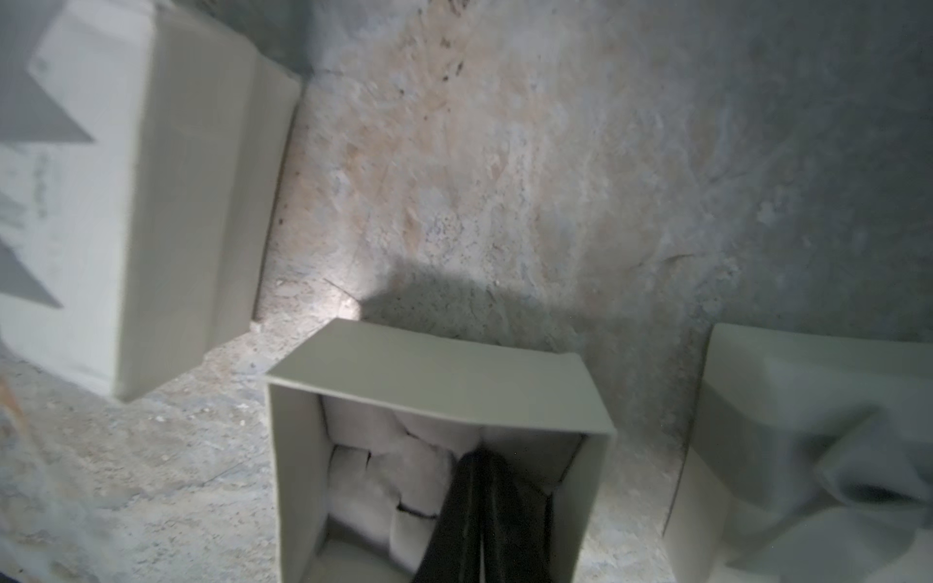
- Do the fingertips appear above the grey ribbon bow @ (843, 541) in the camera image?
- yes
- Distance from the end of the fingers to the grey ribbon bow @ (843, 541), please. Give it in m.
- 0.086 m
